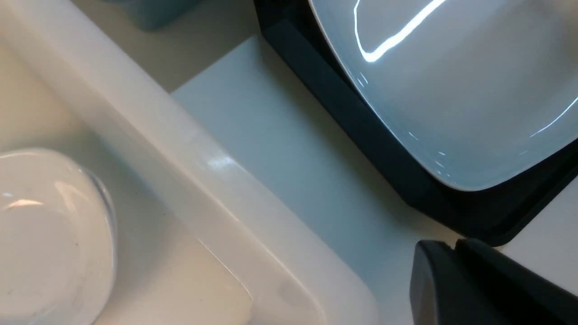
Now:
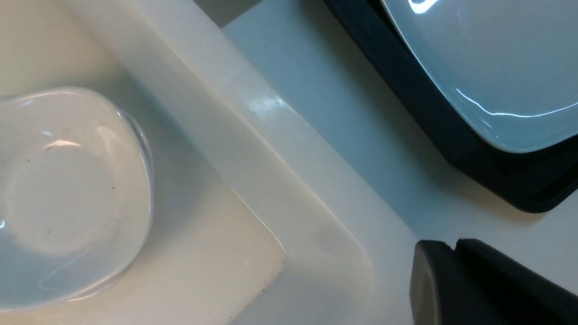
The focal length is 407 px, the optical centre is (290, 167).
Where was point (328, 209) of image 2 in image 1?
[279, 262]
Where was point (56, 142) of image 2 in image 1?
[17, 202]
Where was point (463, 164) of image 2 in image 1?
[420, 205]
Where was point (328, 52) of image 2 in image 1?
[288, 102]
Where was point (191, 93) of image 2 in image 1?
[147, 154]
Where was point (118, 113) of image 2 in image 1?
[80, 170]
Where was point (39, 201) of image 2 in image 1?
[0, 261]
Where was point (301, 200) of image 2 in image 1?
[255, 254]
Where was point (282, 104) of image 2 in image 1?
[231, 164]
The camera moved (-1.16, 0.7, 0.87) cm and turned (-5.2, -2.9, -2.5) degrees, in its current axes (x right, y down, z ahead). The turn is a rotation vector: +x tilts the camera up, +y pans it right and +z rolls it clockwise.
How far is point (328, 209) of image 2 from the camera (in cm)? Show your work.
In image 1: (279, 262)
Lens distortion: small
Without the rotation = (279, 262) rotated by (5.2, 2.9, 2.5) degrees = (296, 224)
Shift in x = 296 - 328 = -32 px
Pixels from centre = 296 - 290 = 6 px
Depth = (focal length * move right - pixels from centre * move ahead) / shift = (407 * (-1.16) - 6 * 0.87) / (-32) = (-472.12 - 5.22) / (-32) = -477.34 / (-32) = 14.9 cm
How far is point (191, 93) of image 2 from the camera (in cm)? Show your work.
In image 1: (147, 154)
Lens distortion: small
Without the rotation = (147, 154) rotated by (5.2, 2.9, 2.5) degrees = (170, 112)
Shift in x = 170 - 191 = -21 px
Pixels from centre = 170 - 290 = -120 px
Depth = (focal length * move right - pixels from centre * move ahead) / shift = (407 * (-1.16) - (-120) * 0.87) / (-21) = (-472.12 - (-104.4)) / (-21) = -367.72 / (-21) = 17.5 cm
